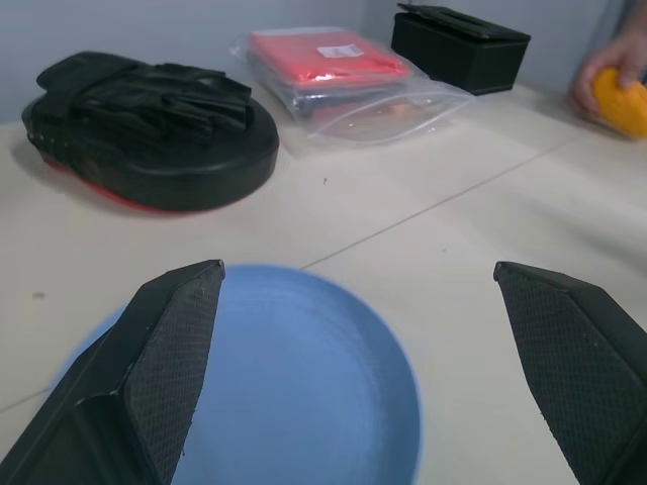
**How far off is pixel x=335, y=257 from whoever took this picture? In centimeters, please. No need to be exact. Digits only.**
32

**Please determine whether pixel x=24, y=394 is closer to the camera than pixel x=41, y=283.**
yes

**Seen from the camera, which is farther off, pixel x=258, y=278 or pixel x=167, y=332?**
pixel x=258, y=278

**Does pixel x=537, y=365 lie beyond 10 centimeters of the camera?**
no

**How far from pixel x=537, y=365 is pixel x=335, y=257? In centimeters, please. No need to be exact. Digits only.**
24

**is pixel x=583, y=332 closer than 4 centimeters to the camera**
no

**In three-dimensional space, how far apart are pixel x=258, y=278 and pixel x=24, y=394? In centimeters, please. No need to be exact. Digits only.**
15

